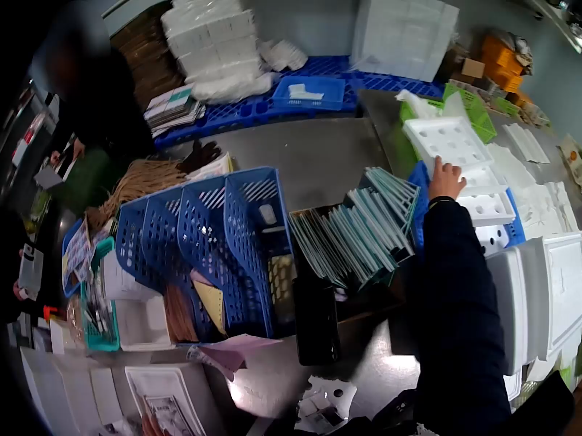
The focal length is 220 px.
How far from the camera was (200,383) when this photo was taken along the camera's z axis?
1.370ft

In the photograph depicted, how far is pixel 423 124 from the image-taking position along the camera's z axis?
523mm

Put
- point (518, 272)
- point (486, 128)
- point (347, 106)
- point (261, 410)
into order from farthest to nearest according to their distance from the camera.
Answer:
point (347, 106)
point (486, 128)
point (261, 410)
point (518, 272)

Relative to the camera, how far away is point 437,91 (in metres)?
1.716

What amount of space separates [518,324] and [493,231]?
1.456ft

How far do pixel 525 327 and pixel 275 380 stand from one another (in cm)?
56.1

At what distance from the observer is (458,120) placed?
1.720 feet

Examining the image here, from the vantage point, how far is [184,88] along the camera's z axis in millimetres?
1802

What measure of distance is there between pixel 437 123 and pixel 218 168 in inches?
28.41

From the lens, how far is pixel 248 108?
1834mm

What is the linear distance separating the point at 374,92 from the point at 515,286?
3.226ft

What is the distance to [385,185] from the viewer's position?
36.0cm

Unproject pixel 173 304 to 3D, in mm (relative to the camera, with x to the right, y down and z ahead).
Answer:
(-269, 182, 422)

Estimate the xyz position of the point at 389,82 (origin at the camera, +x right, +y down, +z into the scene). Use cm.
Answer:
(90.7, -137.9, 177.4)

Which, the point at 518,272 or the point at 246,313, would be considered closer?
the point at 518,272

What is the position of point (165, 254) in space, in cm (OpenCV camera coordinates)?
(-24.3, 6.4, 37.6)

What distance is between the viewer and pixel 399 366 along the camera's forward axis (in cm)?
42.6

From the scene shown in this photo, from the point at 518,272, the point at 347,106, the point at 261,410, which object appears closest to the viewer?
the point at 518,272

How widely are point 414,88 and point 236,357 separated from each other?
2.507 meters

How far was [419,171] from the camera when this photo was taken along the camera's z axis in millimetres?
529

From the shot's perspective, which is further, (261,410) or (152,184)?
(152,184)

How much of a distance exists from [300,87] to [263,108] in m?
0.377

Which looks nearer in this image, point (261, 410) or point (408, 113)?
point (261, 410)
